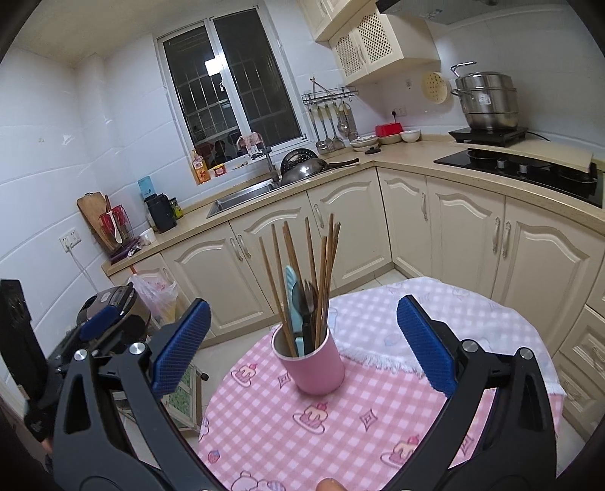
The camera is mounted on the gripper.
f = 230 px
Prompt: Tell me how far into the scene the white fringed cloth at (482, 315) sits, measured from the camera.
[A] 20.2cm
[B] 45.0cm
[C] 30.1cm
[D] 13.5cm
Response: C

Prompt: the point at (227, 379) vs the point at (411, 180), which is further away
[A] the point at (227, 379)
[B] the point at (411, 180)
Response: B

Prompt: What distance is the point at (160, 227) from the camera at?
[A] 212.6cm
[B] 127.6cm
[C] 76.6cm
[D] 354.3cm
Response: B

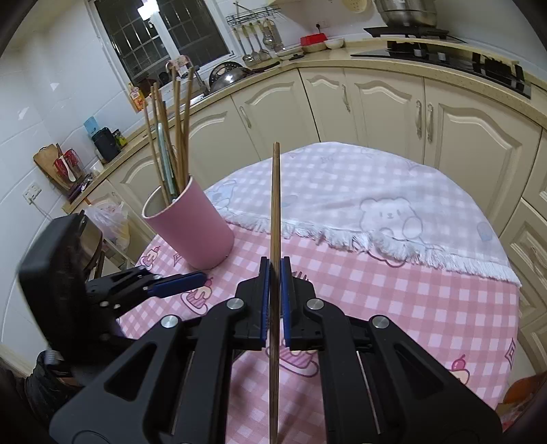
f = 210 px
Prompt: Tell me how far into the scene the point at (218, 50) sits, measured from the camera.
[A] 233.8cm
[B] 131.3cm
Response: B

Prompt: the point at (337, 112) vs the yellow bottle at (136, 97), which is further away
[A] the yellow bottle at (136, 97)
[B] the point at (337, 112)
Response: A

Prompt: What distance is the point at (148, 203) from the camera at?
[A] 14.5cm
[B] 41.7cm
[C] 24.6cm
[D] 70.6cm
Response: C

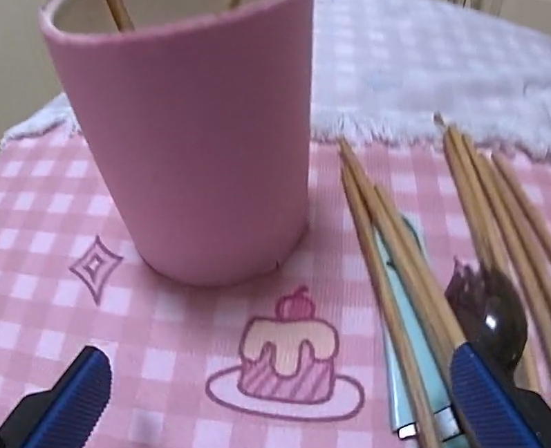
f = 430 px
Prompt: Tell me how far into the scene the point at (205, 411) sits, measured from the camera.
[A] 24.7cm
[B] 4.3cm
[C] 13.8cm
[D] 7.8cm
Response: C

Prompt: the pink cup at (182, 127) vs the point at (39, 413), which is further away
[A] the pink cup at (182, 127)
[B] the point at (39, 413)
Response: A

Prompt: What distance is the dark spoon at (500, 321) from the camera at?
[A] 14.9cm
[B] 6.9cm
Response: A

